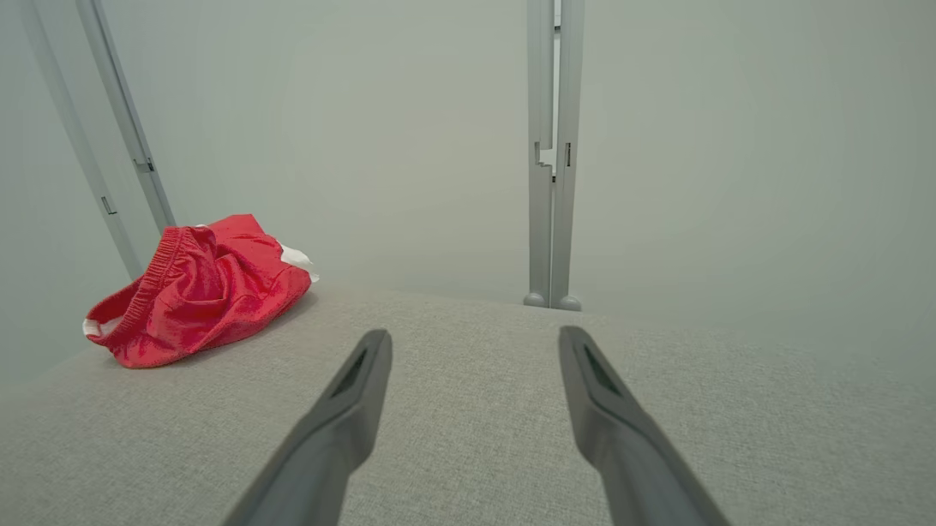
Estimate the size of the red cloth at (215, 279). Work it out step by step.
Actual size: about 22.0 cm
Edges: (127, 366), (264, 233)
Size in pixels = sqrt((264 - 127)^2 + (366 - 233)^2) = 191 px
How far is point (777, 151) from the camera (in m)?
0.546
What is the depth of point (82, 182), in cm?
77.0
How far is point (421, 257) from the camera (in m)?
0.853
